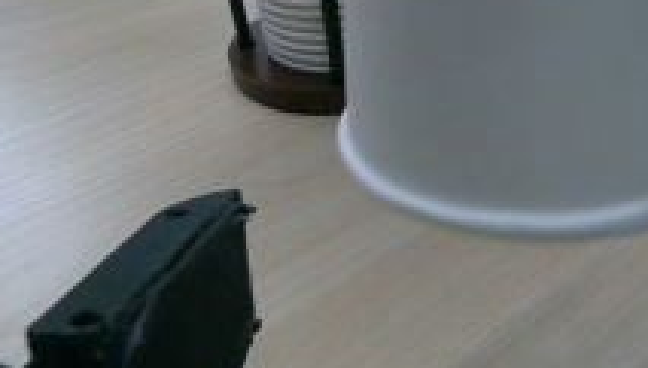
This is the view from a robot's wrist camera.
How far away does pixel (284, 193) sit from the point where this was shot? (in cm) 24.8 cm
How far away does pixel (171, 320) sit from the point where this was shot? (in cm) 7.7 cm
How far away does pixel (266, 53) sit from the point where this was shot? (in cm) 31.5 cm
How far away does pixel (622, 111) sit from the point where this was shot? (in cm) 8.8 cm
How far away does pixel (80, 336) sit from the point where this was shot? (in cm) 6.7 cm
How far away does pixel (336, 190) sit from the point where this was shot? (in cm) 24.4 cm
